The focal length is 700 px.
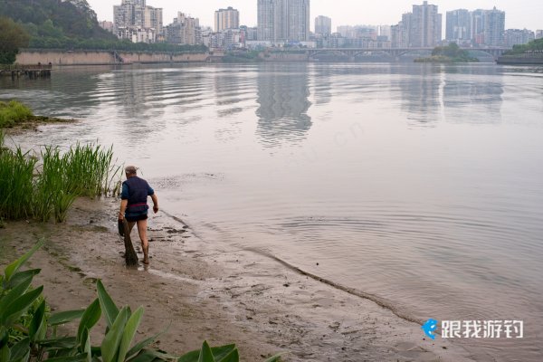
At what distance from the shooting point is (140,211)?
11.6 meters

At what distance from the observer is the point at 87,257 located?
37.6 ft

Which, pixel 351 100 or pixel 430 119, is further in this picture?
pixel 351 100

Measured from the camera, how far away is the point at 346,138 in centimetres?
3319

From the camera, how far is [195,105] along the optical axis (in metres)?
52.0

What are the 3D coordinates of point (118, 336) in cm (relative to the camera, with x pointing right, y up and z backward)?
(-89, -90, -405)

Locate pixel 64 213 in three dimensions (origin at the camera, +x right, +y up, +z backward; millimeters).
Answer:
(-4021, -625, -13648)

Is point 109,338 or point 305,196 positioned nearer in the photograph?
point 109,338

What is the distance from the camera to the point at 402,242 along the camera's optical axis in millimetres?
14102

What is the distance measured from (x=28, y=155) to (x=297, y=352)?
53.9 ft

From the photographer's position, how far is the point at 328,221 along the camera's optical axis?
15984mm

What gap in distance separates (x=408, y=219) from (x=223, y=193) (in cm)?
544

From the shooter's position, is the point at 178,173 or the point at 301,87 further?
the point at 301,87

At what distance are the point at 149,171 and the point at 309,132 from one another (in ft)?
44.9

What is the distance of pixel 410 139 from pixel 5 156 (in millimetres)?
22531

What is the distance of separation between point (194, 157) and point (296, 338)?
60.9 ft

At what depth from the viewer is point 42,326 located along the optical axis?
479cm

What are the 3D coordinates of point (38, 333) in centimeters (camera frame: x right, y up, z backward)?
(-154, -101, -463)

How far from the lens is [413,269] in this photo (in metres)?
12.2

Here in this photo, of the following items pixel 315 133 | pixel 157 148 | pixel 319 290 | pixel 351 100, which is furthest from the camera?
pixel 351 100

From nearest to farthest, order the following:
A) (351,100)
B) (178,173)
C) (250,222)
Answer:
1. (250,222)
2. (178,173)
3. (351,100)

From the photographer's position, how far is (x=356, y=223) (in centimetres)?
1591

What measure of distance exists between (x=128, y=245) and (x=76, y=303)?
2283 mm
